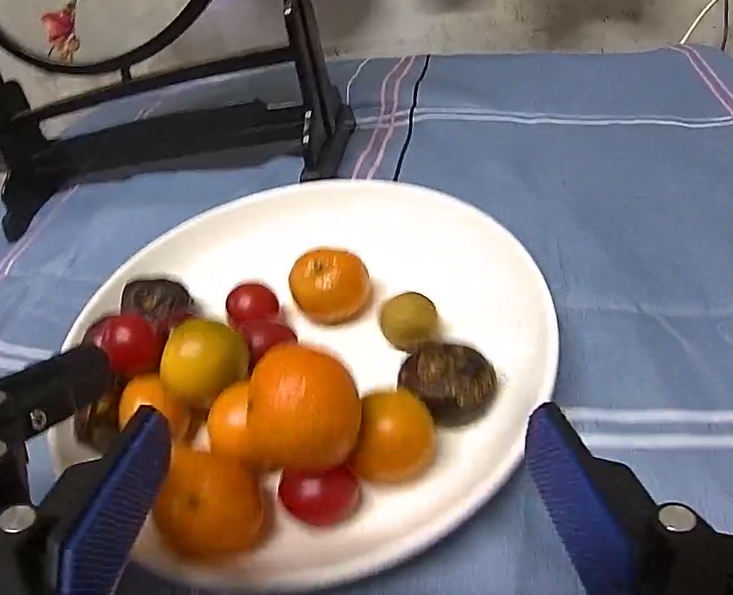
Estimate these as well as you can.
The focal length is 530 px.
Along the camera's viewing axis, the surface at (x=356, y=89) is 53.0 centimetres out.
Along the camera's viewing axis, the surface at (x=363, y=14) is 97.4 centimetres out.
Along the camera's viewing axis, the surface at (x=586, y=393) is 22.8 centimetres out.
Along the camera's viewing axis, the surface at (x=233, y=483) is 17.8 centimetres out.
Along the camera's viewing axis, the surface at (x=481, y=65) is 53.8 centimetres out.
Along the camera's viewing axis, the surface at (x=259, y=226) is 33.7 centimetres out.
